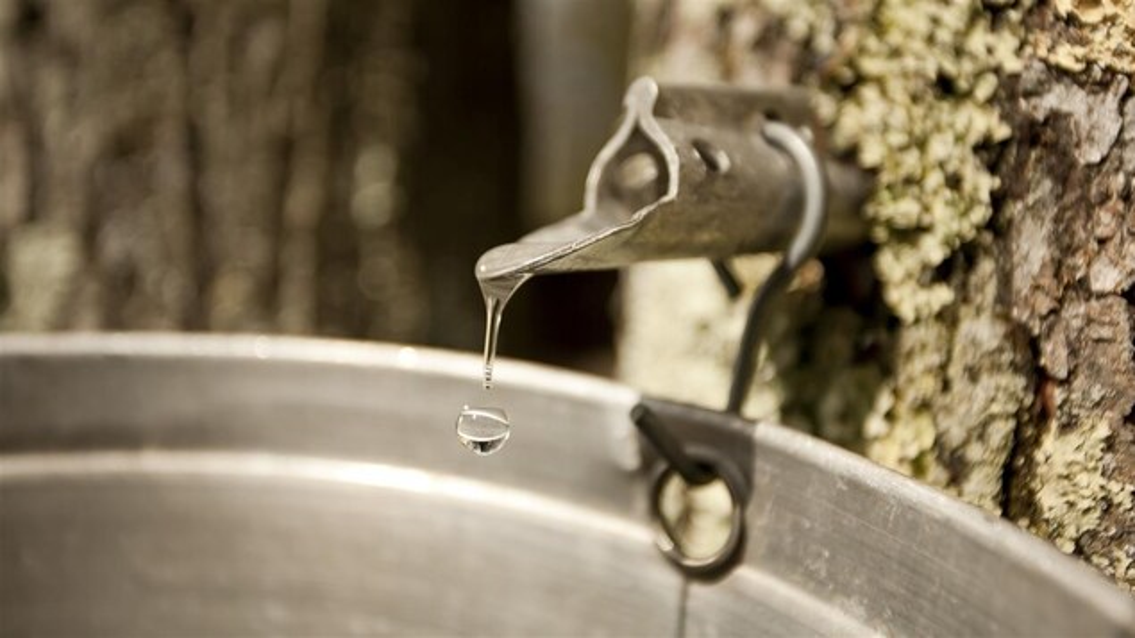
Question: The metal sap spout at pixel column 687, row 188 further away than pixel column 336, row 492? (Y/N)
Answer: N

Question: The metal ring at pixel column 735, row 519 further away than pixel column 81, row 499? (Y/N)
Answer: N

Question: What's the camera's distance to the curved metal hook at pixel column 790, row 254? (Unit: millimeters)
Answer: about 239 millimeters

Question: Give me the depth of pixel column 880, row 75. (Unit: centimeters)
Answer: about 26 centimeters

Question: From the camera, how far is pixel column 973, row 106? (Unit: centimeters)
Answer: about 24 centimeters

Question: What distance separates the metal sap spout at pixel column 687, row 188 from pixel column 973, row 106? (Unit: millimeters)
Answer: about 45 millimeters

